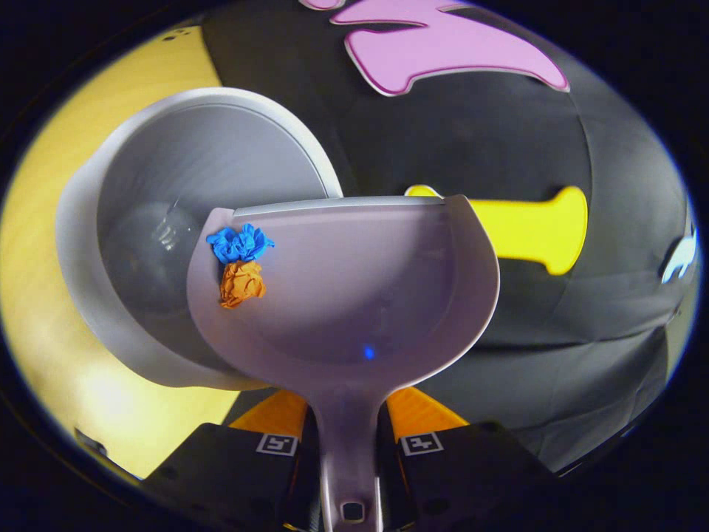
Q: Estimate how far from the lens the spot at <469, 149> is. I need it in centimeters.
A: Maybe 32.8 centimeters.
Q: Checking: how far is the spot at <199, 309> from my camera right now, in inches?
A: Maybe 4.5 inches.
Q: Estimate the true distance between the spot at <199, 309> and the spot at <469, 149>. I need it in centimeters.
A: Roughly 44.3 centimeters.
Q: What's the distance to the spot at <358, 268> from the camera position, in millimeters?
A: Somewhere near 159 millimeters.
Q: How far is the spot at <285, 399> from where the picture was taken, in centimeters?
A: Somewhere near 9.5 centimeters.
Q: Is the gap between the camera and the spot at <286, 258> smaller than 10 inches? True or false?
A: true
